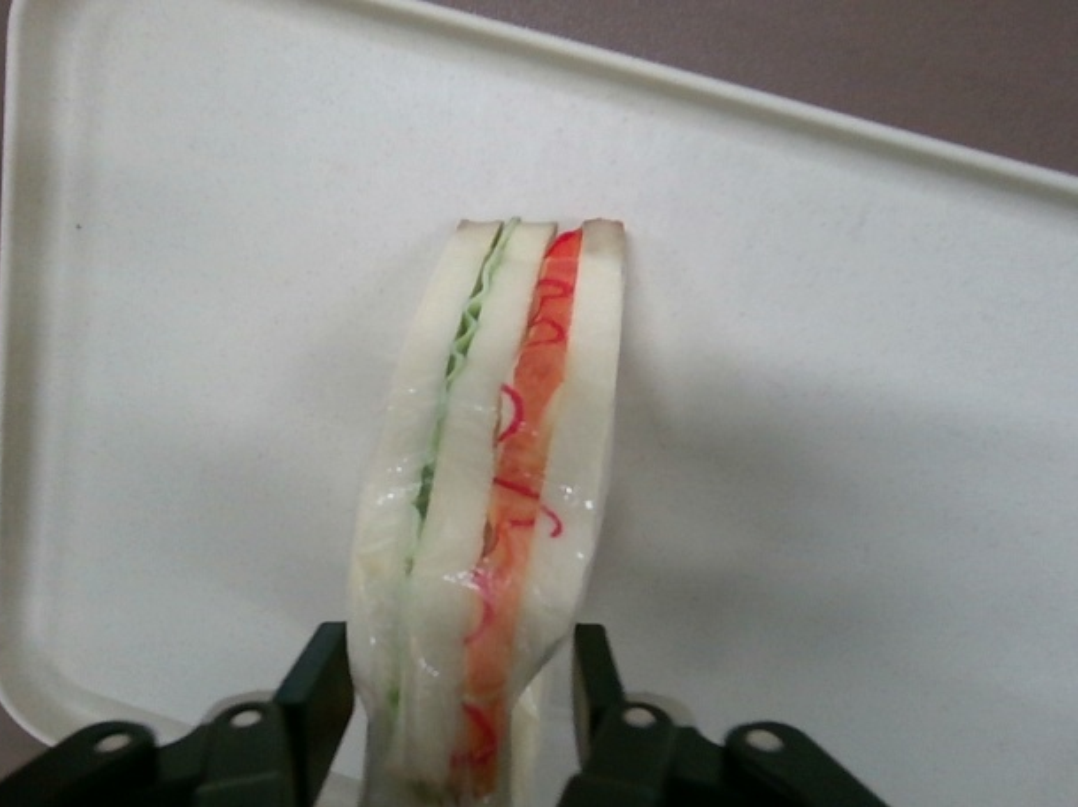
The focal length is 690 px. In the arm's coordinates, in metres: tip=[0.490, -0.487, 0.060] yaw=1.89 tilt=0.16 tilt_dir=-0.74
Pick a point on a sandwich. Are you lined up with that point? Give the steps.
Sandwich: at (494, 512)
Where the gripper would land: (465, 653)
Gap right in the image ≈ 0.011 m
Gap up in the image ≈ 0.042 m
Image right, in the arm's axes = (cos(yaw), sin(yaw)) = (cos(1.89), sin(1.89)) = (-0.314, 0.949)
Image up, in the arm's axes = (-sin(yaw), cos(yaw)) = (-0.949, -0.314)
Move = gap right × image right + gap up × image up = 0.011 × (-0.314, 0.949) + 0.042 × (-0.949, -0.314) = (-0.043, -0.003) m
Goal = tip + move = (0.490, -0.487) + (-0.043, -0.003) = (0.447, -0.490) m
Distance to move = √((-0.043)² + (-0.003)²) = 0.043 m
Lined up (within 0.02 m)? 0.043 ≥ 0.02, so no
